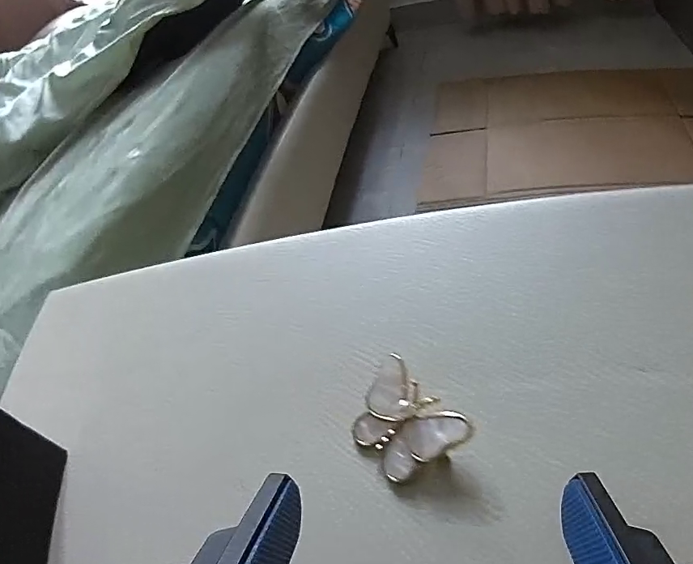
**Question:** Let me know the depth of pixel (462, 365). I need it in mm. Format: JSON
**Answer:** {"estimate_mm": 154}

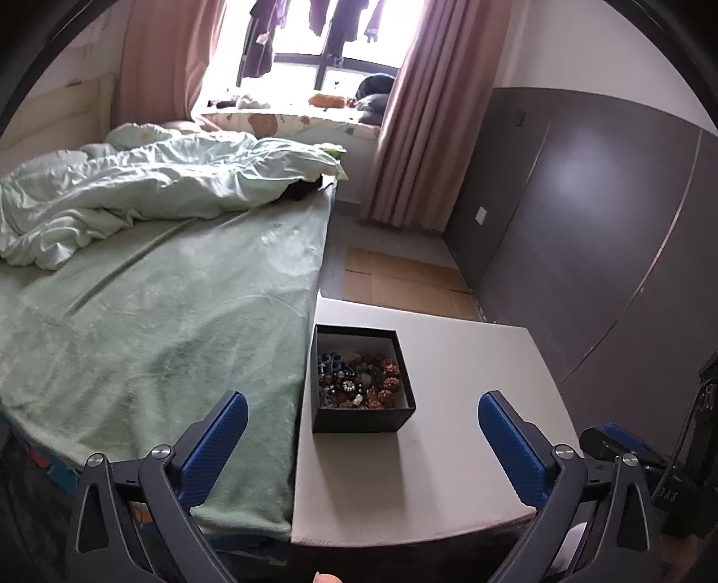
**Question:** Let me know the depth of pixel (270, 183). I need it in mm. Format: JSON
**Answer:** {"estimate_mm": 656}

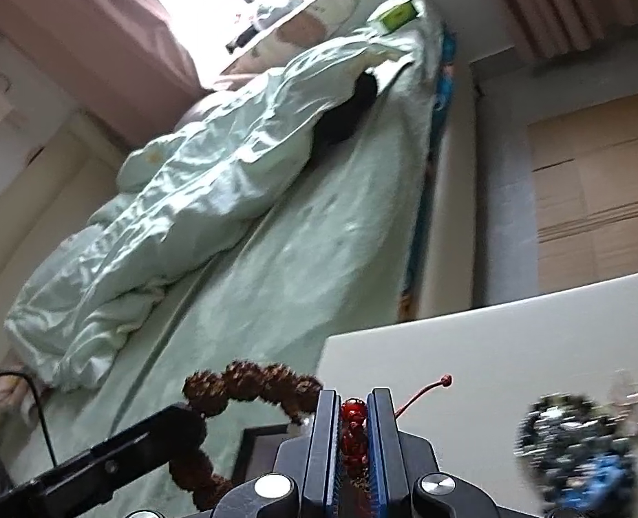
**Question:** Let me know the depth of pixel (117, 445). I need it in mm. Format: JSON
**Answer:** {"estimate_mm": 130}

